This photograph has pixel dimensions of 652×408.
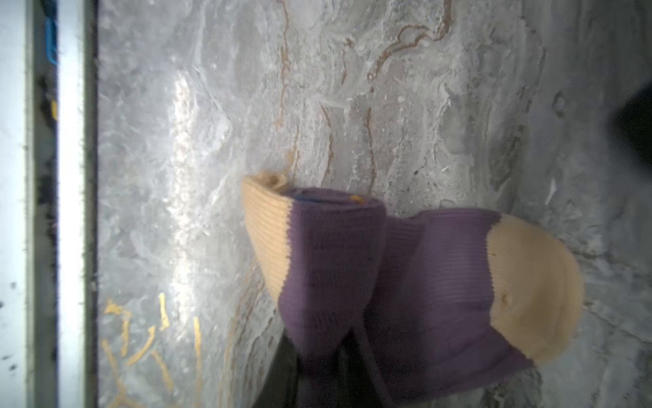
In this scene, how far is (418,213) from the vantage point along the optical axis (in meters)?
0.121

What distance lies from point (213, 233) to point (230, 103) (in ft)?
0.181

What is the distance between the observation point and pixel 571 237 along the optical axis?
0.468ft

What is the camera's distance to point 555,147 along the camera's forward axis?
0.140 meters

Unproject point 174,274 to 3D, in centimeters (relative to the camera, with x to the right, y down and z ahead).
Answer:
(-6.1, 3.1, 9.9)

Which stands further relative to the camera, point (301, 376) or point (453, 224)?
point (453, 224)

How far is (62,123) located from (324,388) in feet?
0.428

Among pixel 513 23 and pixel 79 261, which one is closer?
pixel 79 261

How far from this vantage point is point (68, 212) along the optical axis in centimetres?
9.1

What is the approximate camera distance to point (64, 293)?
9.1cm

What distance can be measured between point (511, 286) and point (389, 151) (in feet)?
0.302

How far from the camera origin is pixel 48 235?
9.0 centimetres

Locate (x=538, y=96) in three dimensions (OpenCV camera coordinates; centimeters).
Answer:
(13.5, -5.8, 13.8)

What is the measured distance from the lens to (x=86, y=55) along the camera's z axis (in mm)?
93

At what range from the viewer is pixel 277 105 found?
4.24 inches

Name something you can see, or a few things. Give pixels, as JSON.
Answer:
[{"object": "ribbed sock", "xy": [406, 282]}]

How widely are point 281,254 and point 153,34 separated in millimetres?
103

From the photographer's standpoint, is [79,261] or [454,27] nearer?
[79,261]
